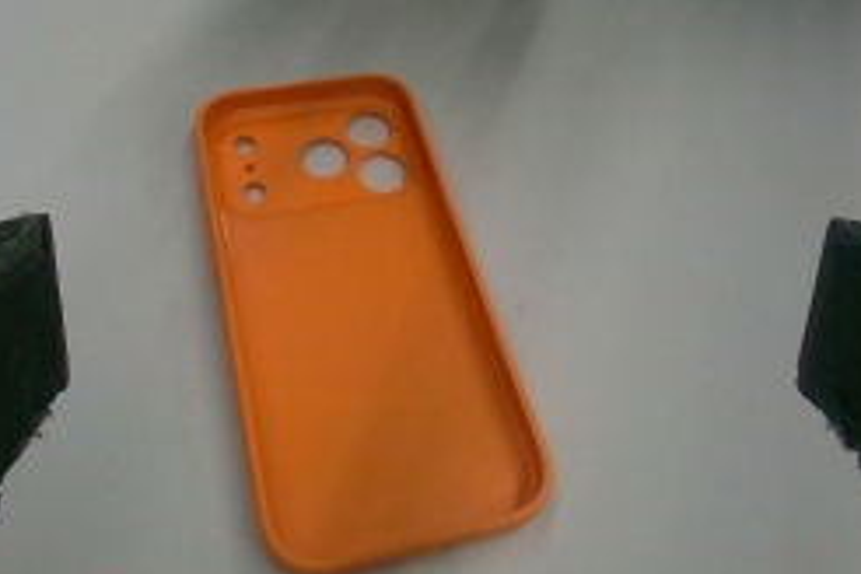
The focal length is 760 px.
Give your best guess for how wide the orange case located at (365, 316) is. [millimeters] 75 mm.
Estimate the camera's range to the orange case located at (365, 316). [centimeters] 22 cm.
